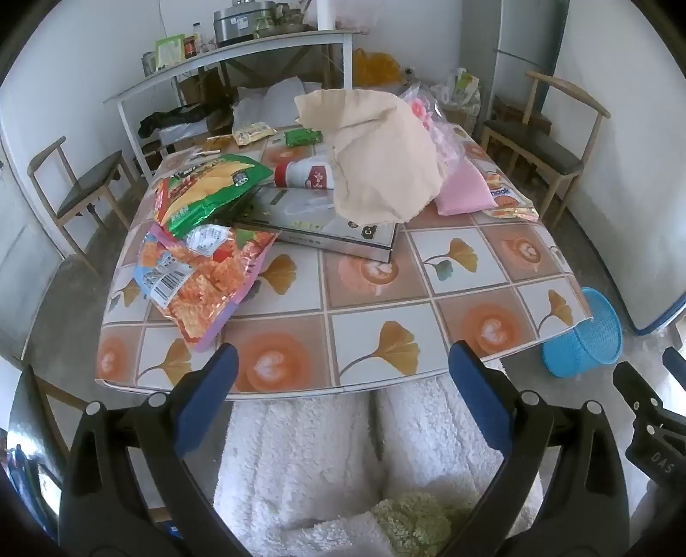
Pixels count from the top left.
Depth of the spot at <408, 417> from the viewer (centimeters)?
19.3 cm

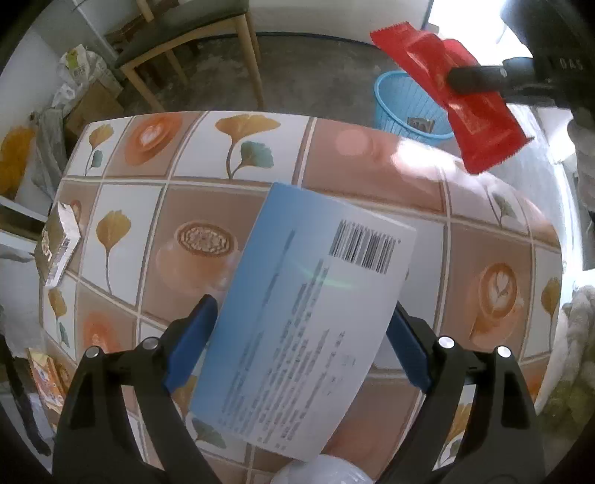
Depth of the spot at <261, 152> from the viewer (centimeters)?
14.6 cm

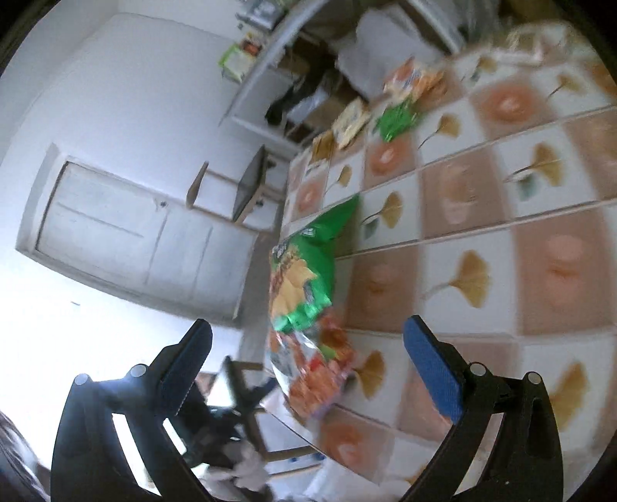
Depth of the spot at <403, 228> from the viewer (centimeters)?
25.1 cm

